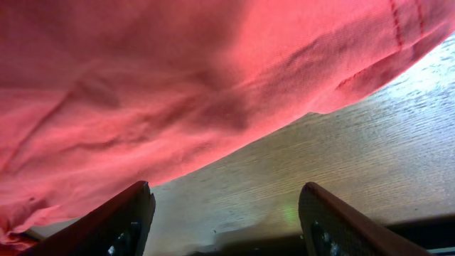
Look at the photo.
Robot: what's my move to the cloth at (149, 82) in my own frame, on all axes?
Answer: Left 0.047 metres; up 0.037 metres; forward 0.069 metres.
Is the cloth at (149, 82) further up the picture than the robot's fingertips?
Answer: Yes.
